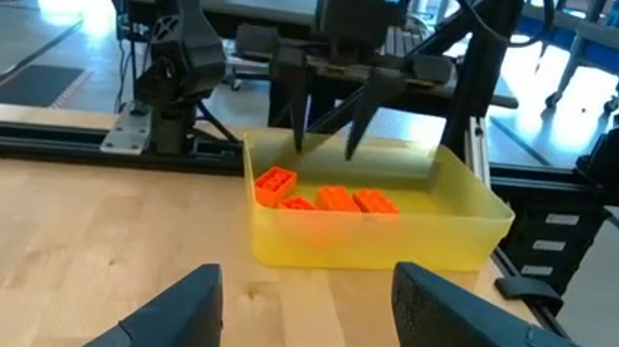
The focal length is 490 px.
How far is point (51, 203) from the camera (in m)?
0.51
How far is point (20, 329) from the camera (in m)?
0.36
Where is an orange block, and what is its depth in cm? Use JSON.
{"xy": [275, 183], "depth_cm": 54.9}
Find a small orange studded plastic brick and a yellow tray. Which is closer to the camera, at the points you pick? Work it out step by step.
Small orange studded plastic brick: at (364, 195), depth ≈ 56.5 cm
Yellow tray: at (443, 234), depth ≈ 45.0 cm
Compare the depths: 45.0 < 56.5
Closer to the camera: yellow tray
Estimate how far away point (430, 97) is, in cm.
82.2
